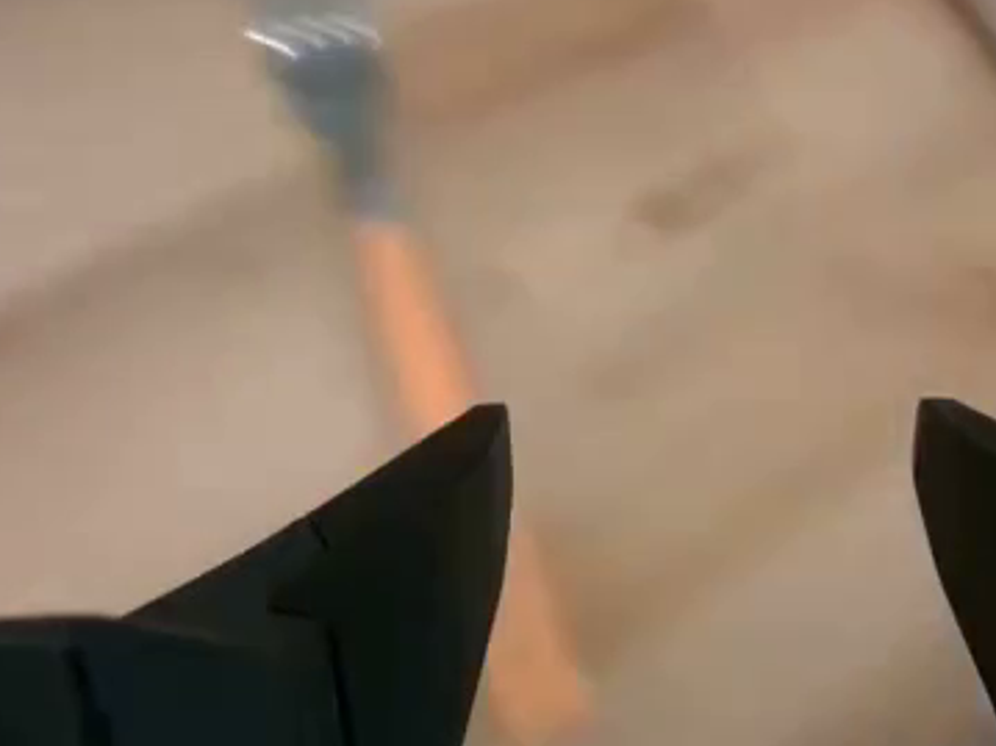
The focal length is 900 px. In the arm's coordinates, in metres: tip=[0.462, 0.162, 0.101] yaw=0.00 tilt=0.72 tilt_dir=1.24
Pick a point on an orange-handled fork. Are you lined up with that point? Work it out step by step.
Orange-handled fork: pixel (400, 306)
Going straight down, the gripper lands at: (565, 506)
Error right in the image ≈ -0.037 m
Error up in the image ≈ 0.041 m
Image right, in the arm's axes = (cos(yaw), sin(yaw)) = (cos(0.00), sin(0.00)) = (1.000, 0.000)
Image up, in the arm's axes = (-sin(yaw), cos(yaw)) = (0.000, 1.000)
Move = error right × image right + error up × image up = -0.037 × (1.000, 0.000) + 0.041 × (0.000, 1.000) = (-0.037, 0.041) m
Target = tip + move = (0.462, 0.162) + (-0.037, 0.041) = (0.425, 0.203) m
Distance to move = √((-0.037)² + 0.041²) = 0.055 m
Lined up (within 0.02 m)? 0.055 ≥ 0.02, so no
